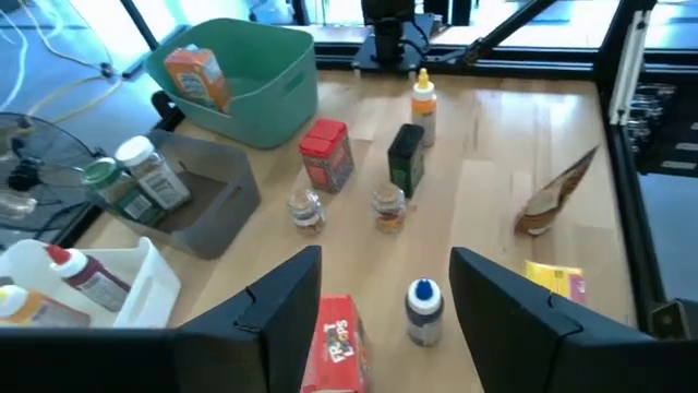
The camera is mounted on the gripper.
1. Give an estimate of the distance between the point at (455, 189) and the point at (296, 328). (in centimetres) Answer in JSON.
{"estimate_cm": 43.3}
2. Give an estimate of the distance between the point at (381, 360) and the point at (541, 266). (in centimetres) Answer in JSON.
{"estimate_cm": 18.5}
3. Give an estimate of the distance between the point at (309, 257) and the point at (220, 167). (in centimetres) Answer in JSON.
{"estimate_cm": 47.9}
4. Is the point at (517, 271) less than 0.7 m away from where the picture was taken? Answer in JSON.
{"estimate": true}
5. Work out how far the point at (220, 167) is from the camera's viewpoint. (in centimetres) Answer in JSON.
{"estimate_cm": 53.2}
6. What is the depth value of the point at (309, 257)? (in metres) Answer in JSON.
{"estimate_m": 0.096}
